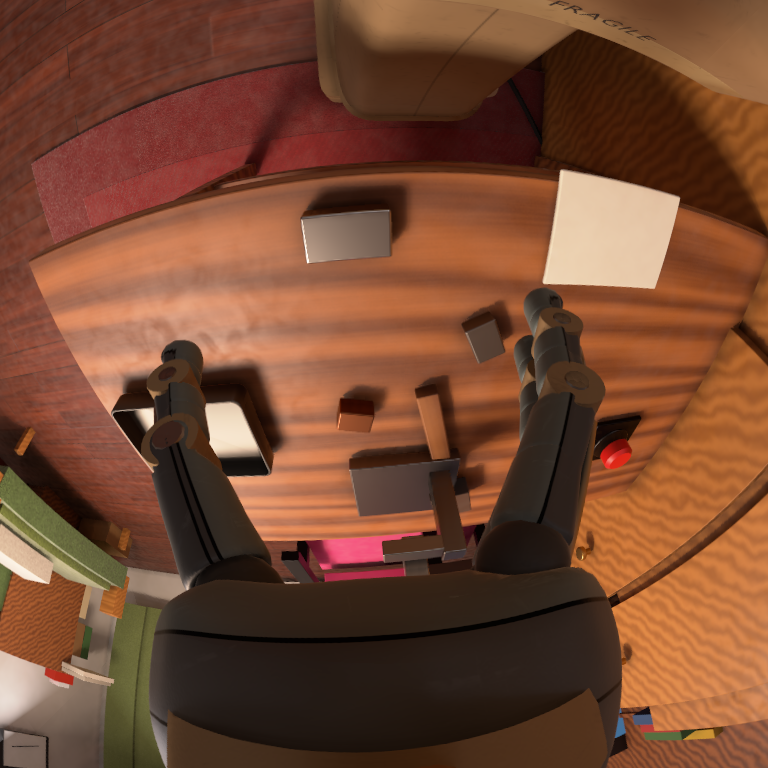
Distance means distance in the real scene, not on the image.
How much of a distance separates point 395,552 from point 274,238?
30.9 cm

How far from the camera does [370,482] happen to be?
0.416 metres

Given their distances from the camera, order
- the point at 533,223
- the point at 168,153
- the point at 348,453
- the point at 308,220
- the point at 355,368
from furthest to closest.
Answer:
the point at 168,153
the point at 348,453
the point at 355,368
the point at 533,223
the point at 308,220

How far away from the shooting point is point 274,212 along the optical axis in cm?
22.3

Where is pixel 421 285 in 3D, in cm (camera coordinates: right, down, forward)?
(3.0, -7.8, 27.3)

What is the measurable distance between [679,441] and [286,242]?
63.0cm

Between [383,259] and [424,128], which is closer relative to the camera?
[383,259]

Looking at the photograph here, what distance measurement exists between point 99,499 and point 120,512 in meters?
0.191

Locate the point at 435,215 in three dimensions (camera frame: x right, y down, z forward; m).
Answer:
(0.037, -0.121, 0.235)

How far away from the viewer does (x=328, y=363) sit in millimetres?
317

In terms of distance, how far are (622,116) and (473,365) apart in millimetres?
640

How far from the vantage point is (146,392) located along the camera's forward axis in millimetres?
311

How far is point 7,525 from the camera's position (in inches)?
42.86

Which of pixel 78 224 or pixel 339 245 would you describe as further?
pixel 78 224

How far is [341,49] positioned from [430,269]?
463 mm

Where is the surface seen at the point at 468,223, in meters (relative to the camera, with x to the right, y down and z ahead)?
(0.063, -0.119, 0.240)

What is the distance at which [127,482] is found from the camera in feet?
5.634

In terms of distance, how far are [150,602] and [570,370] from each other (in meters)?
4.128

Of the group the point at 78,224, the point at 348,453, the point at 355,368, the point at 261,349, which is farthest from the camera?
the point at 78,224

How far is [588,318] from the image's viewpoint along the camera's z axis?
304 millimetres

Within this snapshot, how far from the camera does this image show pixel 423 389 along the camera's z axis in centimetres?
34.0

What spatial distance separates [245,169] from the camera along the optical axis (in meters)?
0.695

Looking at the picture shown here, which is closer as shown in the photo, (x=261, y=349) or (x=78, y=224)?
(x=261, y=349)
